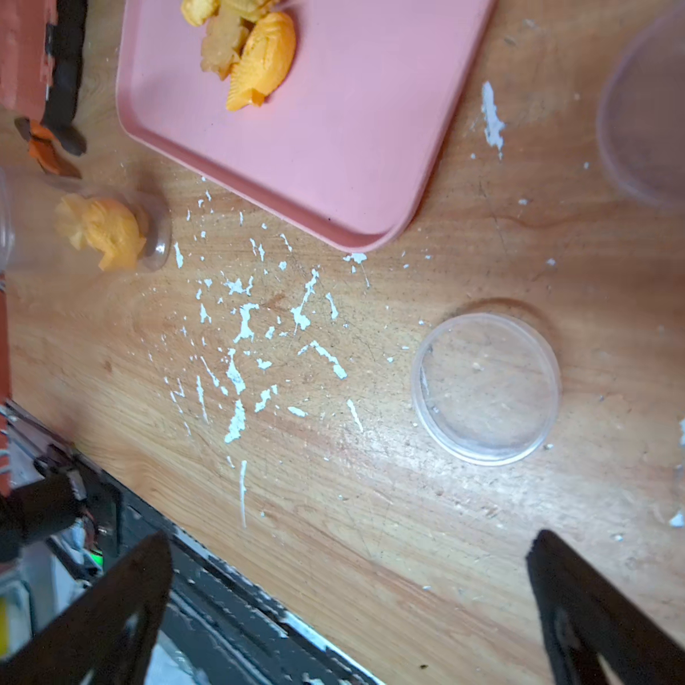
Input: How far are you from the pink tray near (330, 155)? Measure from the fingertips. [centimetres] Leave out the unit.
Output: 19.2
